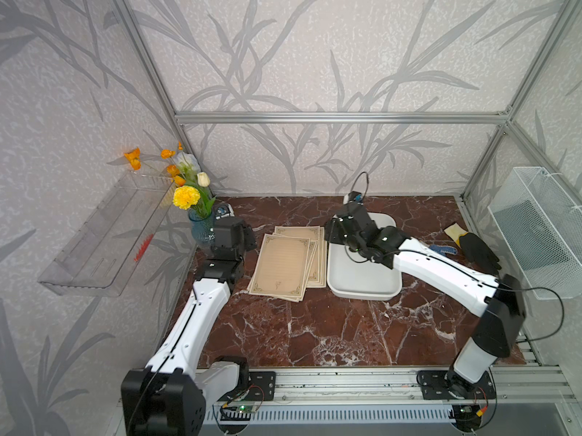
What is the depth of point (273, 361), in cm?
80.0
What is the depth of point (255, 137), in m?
1.047
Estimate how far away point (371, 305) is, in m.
0.907
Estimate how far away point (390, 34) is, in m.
0.787
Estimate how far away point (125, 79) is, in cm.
75.5
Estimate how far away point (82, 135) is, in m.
0.626
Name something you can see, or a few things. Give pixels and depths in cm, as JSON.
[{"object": "red pen", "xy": [143, 247], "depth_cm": 67.1}, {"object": "right circuit board with wires", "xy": [467, 417], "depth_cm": 73.3}, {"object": "aluminium cage frame", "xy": [505, 119], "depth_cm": 95.7}, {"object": "yellow orange artificial flowers", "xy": [190, 193], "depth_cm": 78.9}]
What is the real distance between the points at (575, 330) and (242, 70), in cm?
124.1
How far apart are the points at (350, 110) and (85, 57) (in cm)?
73.9
